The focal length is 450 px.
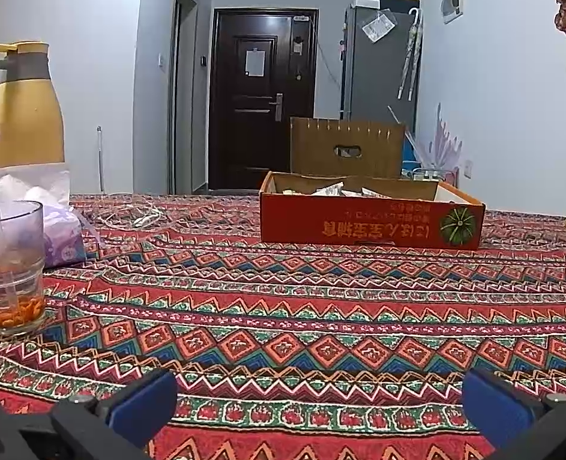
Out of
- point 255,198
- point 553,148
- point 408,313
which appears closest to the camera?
point 408,313

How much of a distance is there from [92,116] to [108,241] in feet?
8.626

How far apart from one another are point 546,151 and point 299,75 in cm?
392.5

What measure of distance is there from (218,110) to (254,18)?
1142 millimetres

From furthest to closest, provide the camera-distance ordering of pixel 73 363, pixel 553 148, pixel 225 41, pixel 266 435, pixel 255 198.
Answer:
pixel 225 41 → pixel 553 148 → pixel 255 198 → pixel 73 363 → pixel 266 435

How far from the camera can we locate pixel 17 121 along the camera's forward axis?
1.922 feet

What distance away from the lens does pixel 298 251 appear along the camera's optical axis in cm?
59.2

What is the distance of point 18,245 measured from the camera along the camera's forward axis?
0.335 m

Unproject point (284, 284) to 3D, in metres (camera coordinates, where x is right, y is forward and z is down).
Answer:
(0.002, 0.487, 0.059)

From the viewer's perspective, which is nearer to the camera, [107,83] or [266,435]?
[266,435]

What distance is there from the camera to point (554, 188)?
1.292 metres

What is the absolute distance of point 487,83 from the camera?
1870mm

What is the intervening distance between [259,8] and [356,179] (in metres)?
4.594

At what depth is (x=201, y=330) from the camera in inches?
14.68

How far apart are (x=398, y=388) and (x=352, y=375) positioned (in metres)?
0.036

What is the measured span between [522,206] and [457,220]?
111.6 centimetres

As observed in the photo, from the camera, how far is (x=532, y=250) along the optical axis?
0.641 meters

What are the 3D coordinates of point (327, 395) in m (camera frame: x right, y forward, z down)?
(0.029, 0.287, 0.111)

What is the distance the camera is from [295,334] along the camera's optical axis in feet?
1.217

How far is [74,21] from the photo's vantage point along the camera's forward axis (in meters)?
2.699

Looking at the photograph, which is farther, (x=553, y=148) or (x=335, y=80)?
(x=335, y=80)

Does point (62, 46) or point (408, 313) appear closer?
point (408, 313)

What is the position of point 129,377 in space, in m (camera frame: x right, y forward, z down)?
(-0.113, 0.300, 0.104)
